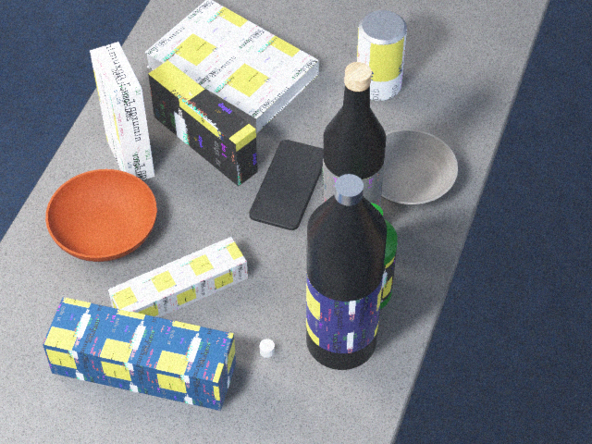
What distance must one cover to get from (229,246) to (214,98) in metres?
0.214

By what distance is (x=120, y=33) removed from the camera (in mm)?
2862

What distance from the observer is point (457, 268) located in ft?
8.123

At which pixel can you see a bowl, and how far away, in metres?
(101,215), 1.678 metres

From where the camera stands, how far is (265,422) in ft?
4.918

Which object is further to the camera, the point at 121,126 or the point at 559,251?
the point at 559,251

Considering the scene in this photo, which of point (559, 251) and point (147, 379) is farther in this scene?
point (559, 251)

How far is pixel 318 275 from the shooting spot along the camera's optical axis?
1.396 meters

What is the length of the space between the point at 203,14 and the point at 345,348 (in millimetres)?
617

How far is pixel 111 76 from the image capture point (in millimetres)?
1588

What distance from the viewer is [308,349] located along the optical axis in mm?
1557

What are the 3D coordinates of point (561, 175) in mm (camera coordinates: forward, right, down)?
(2614, 551, -97)

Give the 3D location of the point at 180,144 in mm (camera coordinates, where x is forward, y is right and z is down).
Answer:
(1755, -161, -108)

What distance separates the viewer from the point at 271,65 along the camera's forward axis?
180.1 cm

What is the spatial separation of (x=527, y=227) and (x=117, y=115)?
1.177 meters

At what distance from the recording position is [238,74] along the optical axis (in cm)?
179.1

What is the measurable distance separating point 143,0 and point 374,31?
1322 millimetres

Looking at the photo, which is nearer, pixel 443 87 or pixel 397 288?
pixel 397 288
